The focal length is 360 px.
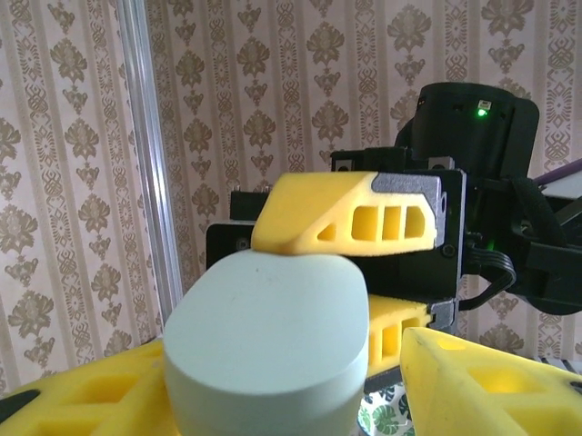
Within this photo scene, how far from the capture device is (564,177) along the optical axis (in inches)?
9.92

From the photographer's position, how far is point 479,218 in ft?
0.775

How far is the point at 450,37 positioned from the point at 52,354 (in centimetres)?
82.6

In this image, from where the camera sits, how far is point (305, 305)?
7.5 cm

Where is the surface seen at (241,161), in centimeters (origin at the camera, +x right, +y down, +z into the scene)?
(-10.6, -11.6, 71.6)

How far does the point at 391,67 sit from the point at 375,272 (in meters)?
0.533

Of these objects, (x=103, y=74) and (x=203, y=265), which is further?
(x=203, y=265)

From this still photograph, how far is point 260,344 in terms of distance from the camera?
0.065m

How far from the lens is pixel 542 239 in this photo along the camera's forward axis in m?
0.203

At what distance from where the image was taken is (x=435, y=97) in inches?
8.39

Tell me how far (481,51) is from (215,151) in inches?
19.97

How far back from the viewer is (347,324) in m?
0.070

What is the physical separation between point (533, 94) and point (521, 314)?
0.356 meters

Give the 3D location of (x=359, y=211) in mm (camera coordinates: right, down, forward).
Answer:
(20, -2, 106)

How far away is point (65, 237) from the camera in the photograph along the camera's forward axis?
0.602 metres

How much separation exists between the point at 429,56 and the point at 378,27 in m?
0.099

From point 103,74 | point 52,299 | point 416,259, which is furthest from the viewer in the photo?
point 103,74

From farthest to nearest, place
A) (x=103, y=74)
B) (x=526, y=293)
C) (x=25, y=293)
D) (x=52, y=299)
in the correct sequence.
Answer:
(x=103, y=74), (x=52, y=299), (x=25, y=293), (x=526, y=293)

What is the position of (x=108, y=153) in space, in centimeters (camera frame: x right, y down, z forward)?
(-36.2, -12.8, 68.6)

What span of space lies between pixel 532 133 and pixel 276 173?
1.690ft

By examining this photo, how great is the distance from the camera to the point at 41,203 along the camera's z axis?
1.852ft

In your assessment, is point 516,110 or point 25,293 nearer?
point 516,110
